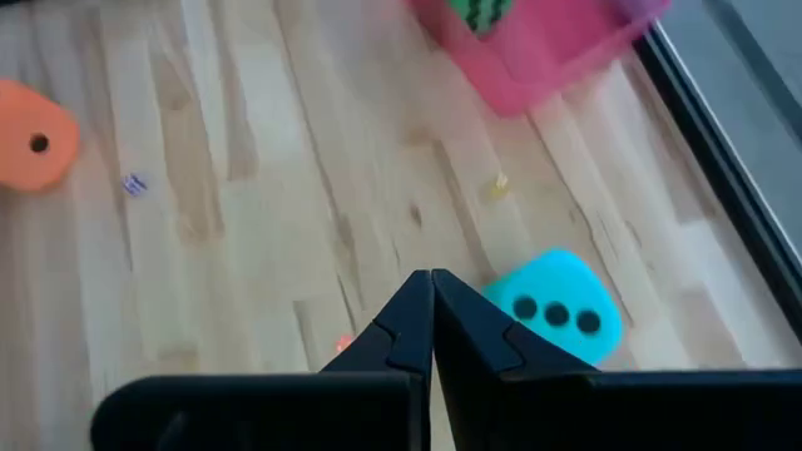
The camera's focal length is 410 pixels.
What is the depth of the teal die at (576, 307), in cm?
26.6
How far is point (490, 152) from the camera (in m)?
0.396
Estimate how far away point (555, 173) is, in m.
0.389
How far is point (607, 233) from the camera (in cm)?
37.2
